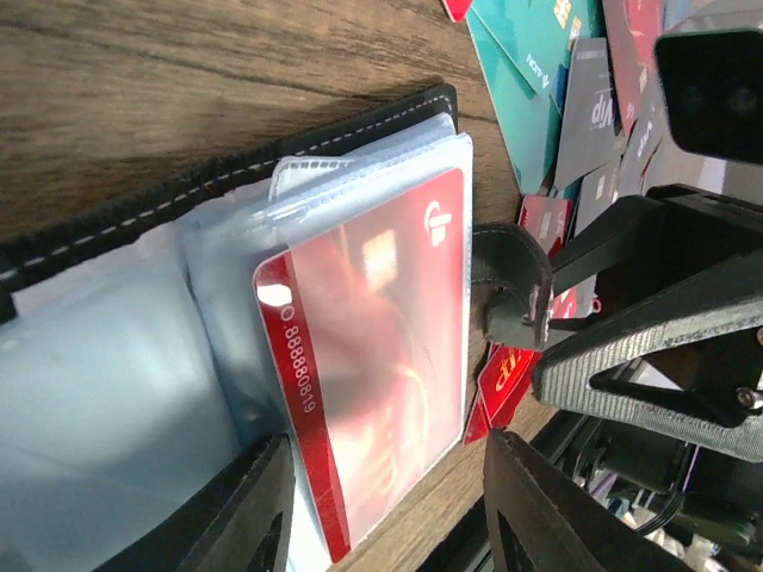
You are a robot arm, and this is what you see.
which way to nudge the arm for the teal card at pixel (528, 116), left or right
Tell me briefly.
My answer: right.
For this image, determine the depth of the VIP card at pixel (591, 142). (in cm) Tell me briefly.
Maybe 20.2 centimeters.
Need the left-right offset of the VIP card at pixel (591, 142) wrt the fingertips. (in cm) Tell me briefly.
For the VIP card at pixel (591, 142): 8.9 centimeters to the right.
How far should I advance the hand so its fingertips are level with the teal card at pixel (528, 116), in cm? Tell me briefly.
About 9.4 centimeters along the axis.
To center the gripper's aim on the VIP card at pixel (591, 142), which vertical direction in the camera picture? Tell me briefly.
Go up to aim at the VIP card at pixel (591, 142).
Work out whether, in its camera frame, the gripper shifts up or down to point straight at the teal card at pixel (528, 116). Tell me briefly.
Up, in the image.
